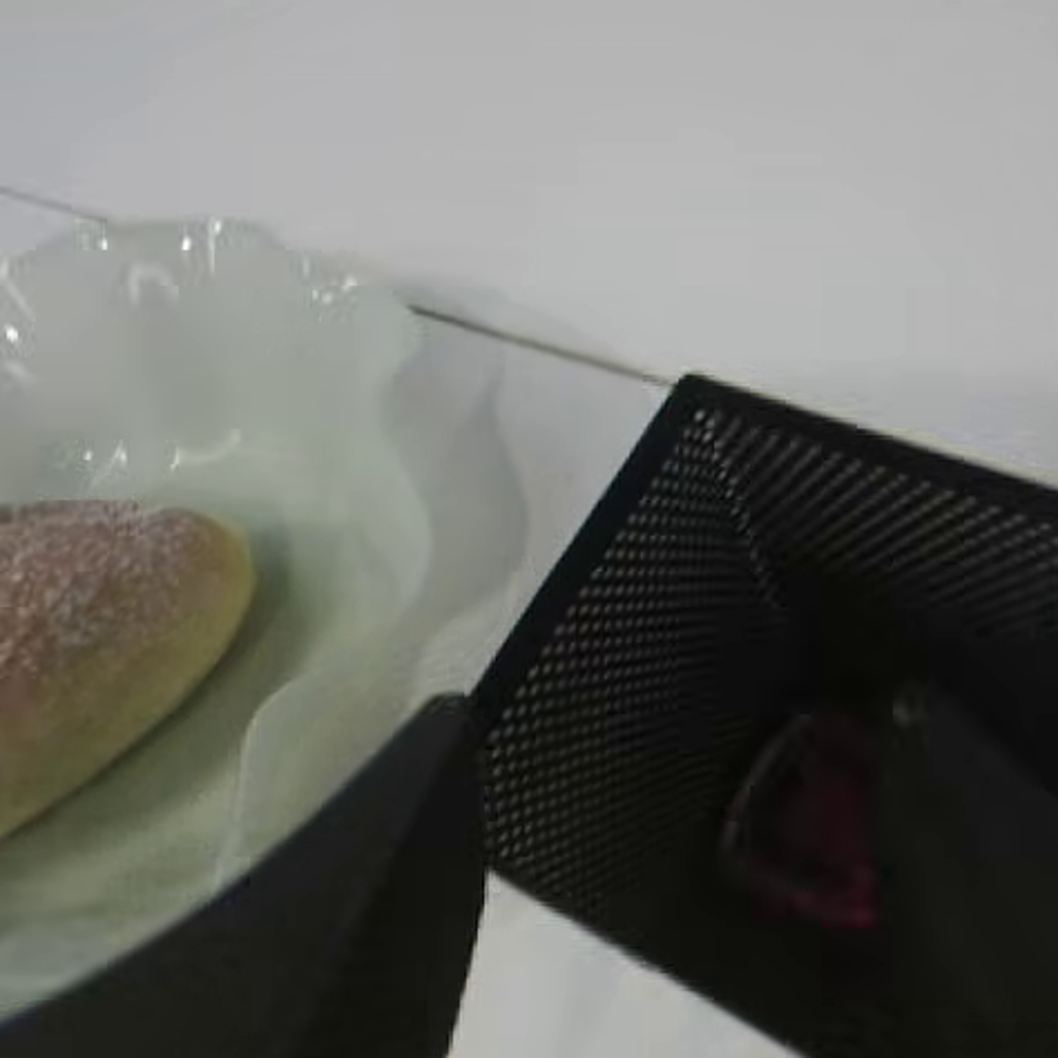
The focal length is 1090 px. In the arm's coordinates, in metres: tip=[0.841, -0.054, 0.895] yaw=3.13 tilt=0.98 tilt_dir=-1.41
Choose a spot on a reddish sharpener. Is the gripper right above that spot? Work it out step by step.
Reddish sharpener: pixel (813, 824)
Where the gripper would land: (795, 888)
Error right in the picture: about 0.004 m
Error up in the picture: about 0.011 m
Picture right, in the arm's axes = (cos(yaw), sin(yaw)) = (cos(3.13), sin(3.13)) = (-1.000, 0.012)
Picture up, in the arm's axes = (-sin(yaw), cos(yaw)) = (-0.012, -1.000)
Move = error right * picture right + error up * picture up = 0.004 * (-1.000, 0.012) + 0.011 * (-0.012, -1.000) = (-0.004, -0.011) m
Target = tip + move = (0.841, -0.054) + (-0.004, -0.011) = (0.837, -0.065) m
Length of the move = sqrt((-0.004)^2 + (-0.011)^2) = 0.012 m
Lined up (within 0.02 m)? 0.012 < 0.02, so yes
